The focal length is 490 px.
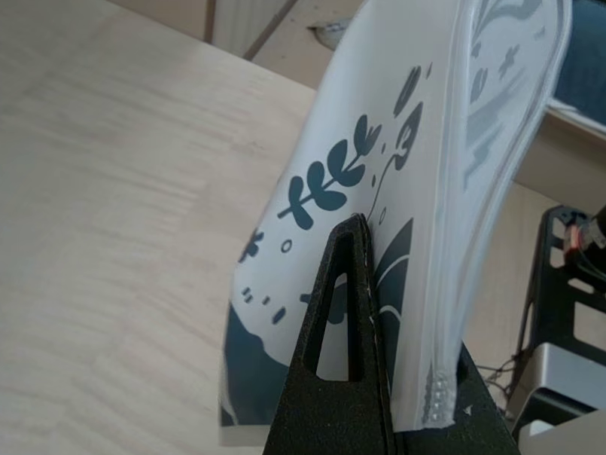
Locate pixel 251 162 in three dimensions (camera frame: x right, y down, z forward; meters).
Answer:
(-0.034, -0.044, 0.336)

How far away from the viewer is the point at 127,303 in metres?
0.258

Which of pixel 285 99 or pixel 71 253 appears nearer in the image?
pixel 71 253

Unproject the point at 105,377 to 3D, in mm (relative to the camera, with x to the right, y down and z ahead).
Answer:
(-94, 72, 234)

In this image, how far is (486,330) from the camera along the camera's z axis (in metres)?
1.258

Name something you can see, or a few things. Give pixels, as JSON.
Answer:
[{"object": "bag", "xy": [369, 160]}]

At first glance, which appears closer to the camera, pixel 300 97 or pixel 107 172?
pixel 107 172

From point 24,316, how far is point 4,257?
3.6 centimetres

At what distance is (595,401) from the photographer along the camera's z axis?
462 mm

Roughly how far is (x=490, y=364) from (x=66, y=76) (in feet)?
3.771

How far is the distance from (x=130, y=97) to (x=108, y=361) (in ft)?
0.615

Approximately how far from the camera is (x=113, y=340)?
0.245 metres

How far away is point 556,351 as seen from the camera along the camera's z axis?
0.488m

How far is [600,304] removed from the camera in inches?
21.58

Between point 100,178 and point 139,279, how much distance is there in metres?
0.073

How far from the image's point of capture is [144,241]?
281 millimetres

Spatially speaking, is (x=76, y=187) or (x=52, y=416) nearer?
(x=52, y=416)

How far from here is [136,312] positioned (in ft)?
0.840
